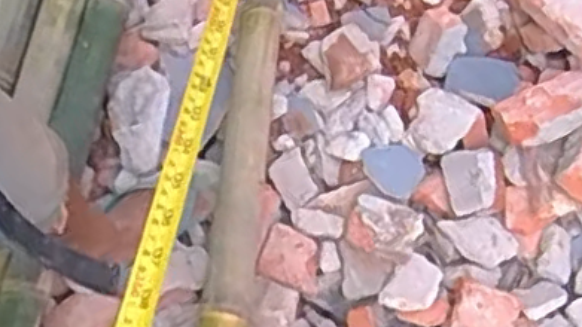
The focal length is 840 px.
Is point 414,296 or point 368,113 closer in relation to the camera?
point 414,296

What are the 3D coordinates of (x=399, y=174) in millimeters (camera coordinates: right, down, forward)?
(165, 17, 1271)

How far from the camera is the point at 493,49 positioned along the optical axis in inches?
51.87

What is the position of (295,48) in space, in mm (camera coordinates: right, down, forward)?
(8, -184, 1340)

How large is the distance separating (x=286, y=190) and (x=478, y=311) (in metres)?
0.335

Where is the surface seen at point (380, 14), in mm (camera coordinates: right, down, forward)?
(145, -244, 1354)

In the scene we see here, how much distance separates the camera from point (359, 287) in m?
1.230

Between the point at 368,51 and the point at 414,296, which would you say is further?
the point at 368,51

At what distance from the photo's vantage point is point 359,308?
122.5cm

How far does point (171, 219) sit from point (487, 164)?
2.559 ft

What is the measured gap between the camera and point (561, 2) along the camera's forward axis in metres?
1.178

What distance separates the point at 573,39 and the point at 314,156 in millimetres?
430

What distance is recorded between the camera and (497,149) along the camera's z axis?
1.257 metres

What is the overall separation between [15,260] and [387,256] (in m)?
0.487

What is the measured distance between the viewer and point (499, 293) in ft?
3.828

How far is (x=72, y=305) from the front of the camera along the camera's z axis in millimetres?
1215

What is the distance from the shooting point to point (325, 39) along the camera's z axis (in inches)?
52.24

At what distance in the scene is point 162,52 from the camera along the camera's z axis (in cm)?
135.0

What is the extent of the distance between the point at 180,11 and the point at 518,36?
54.2 centimetres

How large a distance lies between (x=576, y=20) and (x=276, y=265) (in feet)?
1.821
